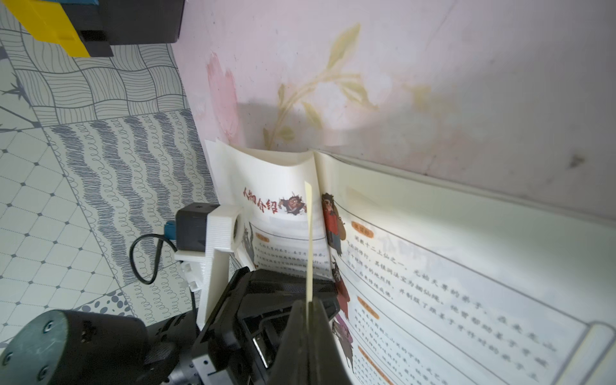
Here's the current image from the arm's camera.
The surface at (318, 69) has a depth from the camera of 141 mm.
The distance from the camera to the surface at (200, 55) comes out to 322 mm.
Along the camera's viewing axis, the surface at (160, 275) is 563 mm out.
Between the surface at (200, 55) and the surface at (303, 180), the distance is 290 mm.
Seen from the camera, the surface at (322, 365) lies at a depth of 61 mm.
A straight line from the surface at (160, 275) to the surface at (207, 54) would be 524 mm long.
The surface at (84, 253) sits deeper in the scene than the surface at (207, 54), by 166 mm.
